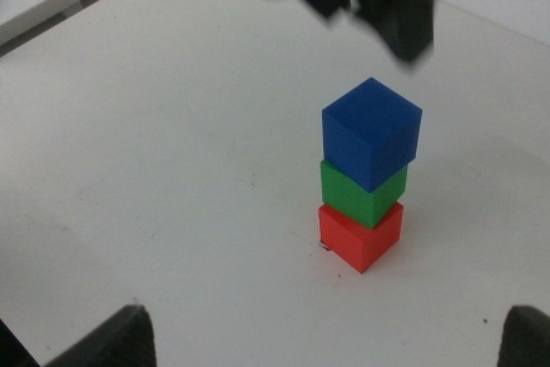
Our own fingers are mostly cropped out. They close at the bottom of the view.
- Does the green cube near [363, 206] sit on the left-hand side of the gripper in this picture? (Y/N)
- N
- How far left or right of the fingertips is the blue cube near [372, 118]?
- Right by 4.5 centimeters
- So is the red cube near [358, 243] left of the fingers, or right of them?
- Right
